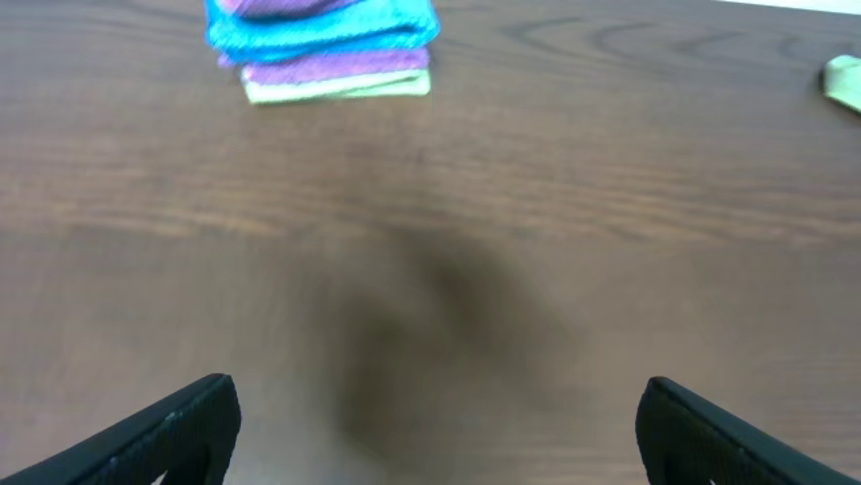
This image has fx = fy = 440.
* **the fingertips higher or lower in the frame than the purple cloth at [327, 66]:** Lower.
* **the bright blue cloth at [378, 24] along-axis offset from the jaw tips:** 28.1 centimetres.
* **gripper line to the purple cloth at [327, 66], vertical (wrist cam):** 4.6 centimetres up.
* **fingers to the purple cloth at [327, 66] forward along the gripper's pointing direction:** 29.9 centimetres.
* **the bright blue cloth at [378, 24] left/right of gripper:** Left.
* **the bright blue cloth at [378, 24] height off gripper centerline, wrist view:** 7.5 centimetres up.
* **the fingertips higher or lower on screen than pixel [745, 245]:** Lower.
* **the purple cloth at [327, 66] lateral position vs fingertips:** 8.4 centimetres to the left.
